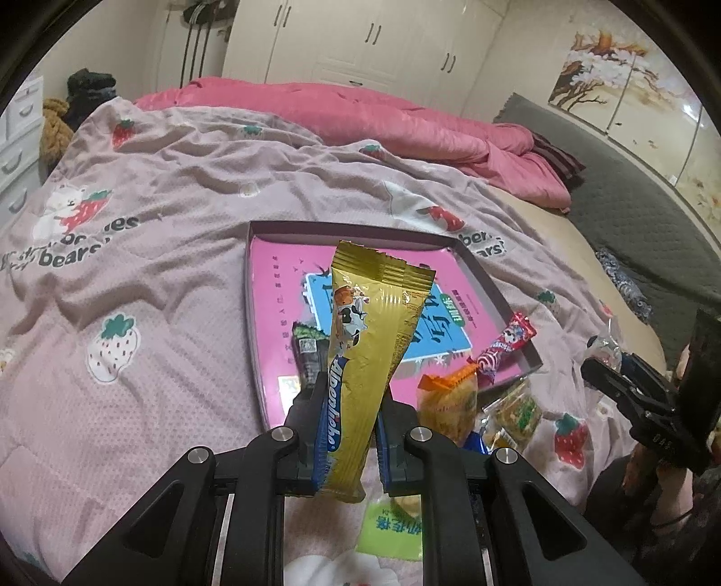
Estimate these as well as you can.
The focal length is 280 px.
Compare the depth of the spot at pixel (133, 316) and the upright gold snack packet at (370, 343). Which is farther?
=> spot at pixel (133, 316)
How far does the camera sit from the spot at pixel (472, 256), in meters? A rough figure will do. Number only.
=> 0.37
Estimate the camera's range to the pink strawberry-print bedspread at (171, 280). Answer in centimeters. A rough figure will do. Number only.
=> 22
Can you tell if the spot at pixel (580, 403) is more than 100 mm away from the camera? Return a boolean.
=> true
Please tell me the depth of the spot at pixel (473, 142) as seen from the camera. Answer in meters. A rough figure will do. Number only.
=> 0.83
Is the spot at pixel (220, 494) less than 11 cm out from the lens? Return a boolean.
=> true
